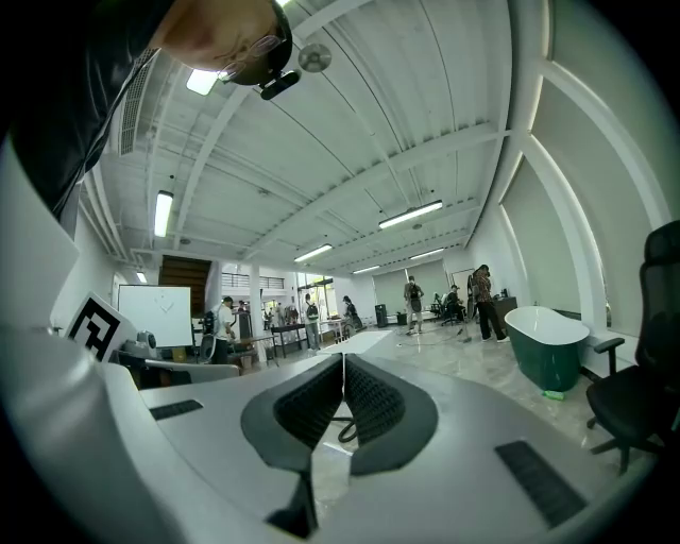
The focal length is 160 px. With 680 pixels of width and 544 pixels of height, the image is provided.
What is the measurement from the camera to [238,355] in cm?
324.9

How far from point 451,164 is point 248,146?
2745 mm

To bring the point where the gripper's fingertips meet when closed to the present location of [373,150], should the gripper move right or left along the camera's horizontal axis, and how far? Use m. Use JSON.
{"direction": "right", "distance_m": 0.376}

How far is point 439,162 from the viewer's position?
185.3 centimetres

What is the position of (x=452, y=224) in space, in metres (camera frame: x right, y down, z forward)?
(3.082, -1.401, 3.945)

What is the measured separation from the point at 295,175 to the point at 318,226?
146.2 cm

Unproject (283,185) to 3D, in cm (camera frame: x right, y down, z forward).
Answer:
(-87.4, -128.0, 205.9)

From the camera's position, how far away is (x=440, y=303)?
16.271ft

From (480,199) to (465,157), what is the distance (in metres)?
1.332

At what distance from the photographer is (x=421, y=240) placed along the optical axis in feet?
16.143

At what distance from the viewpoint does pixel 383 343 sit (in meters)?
2.553

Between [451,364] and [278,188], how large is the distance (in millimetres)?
3772

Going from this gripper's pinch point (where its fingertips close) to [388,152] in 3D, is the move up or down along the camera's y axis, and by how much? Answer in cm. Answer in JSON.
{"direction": "up", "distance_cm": 161.1}

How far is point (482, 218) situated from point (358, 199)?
3.264 metres

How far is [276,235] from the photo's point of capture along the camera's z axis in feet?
9.956

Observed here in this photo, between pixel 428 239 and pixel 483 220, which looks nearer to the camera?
pixel 483 220

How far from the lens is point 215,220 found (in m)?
2.403

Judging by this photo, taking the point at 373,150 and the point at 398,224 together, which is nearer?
the point at 373,150

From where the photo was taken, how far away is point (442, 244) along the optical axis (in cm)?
462.5

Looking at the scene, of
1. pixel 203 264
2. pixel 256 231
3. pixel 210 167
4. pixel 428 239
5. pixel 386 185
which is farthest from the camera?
pixel 428 239

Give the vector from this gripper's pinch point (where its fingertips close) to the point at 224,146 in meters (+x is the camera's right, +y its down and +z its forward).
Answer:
(-1.290, -1.448, 1.116)

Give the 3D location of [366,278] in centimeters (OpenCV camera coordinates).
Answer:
(76.0, 17.2, 539.9)

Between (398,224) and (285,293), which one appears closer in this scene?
(398,224)

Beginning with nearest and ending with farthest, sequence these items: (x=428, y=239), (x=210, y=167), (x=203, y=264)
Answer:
(x=210, y=167) < (x=203, y=264) < (x=428, y=239)

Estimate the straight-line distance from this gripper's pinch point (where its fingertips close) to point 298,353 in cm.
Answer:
514.6

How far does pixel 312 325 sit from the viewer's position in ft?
15.469

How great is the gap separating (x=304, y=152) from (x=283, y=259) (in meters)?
3.799
